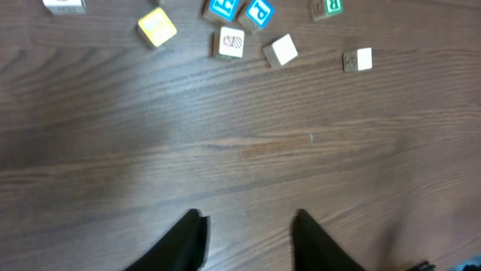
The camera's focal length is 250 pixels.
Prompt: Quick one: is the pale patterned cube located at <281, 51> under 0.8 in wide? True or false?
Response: False.

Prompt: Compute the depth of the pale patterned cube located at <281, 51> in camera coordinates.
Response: Its depth is about 319 mm.

